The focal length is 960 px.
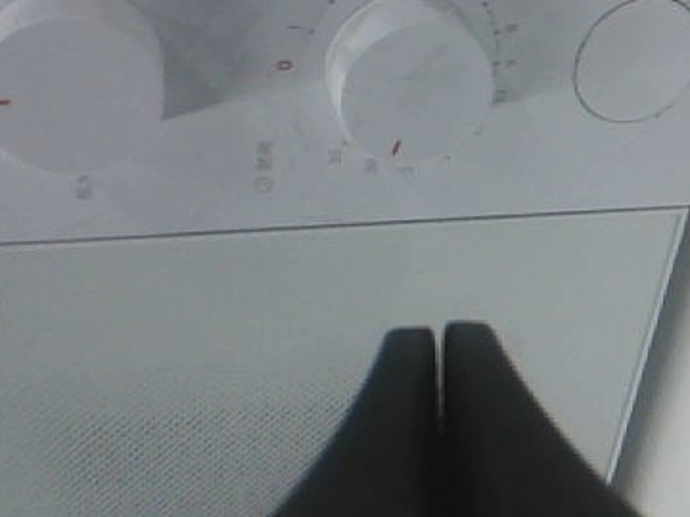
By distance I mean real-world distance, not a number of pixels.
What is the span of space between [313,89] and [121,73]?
1.83 inches

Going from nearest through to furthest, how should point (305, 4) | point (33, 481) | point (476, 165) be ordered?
1. point (305, 4)
2. point (476, 165)
3. point (33, 481)

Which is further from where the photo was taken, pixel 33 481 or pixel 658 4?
pixel 33 481

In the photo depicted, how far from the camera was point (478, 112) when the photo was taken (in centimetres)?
21.8

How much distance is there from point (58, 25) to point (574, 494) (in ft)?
0.485

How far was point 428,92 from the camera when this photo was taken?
213 millimetres

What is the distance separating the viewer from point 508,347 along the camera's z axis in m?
0.287

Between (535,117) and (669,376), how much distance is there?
109mm

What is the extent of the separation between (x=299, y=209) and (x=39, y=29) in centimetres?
8.1

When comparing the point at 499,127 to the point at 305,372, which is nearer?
the point at 499,127

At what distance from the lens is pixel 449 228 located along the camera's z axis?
0.844 ft

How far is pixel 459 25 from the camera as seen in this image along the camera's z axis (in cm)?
20.7

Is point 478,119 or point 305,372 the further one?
point 305,372

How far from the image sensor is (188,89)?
0.221 m

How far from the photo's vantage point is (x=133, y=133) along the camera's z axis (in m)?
0.208

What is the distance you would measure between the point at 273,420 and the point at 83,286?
0.071 meters

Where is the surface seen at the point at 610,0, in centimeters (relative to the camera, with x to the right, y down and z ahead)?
(6.4, -6.2, 22.2)

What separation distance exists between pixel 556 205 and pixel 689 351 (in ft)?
0.233

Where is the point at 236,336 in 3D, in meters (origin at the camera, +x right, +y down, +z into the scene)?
(-0.029, 0.021, 0.268)

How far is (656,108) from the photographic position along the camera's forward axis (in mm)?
243

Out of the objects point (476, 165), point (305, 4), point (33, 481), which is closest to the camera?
point (305, 4)

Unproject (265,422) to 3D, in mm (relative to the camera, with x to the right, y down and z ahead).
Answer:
(-23, 47, 288)

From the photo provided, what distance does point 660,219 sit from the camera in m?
0.266
